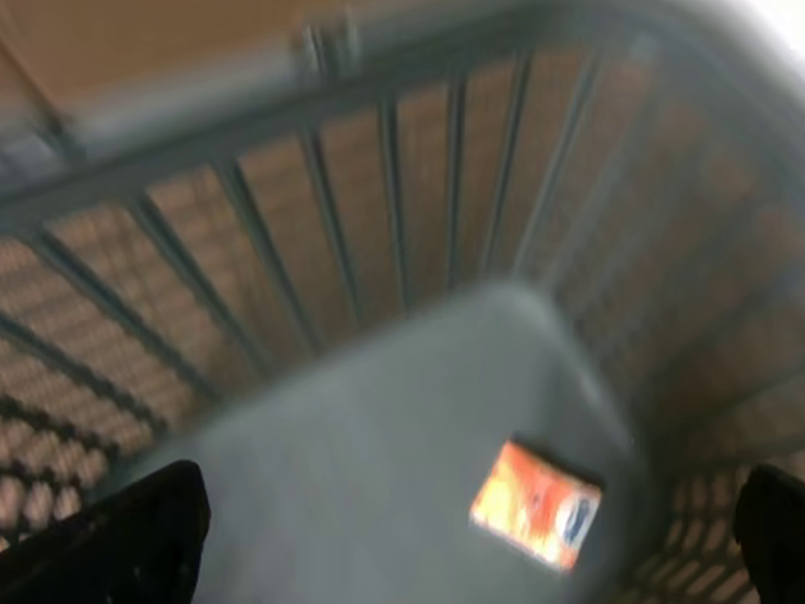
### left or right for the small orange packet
right

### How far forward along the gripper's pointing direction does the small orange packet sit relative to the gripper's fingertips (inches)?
7.8

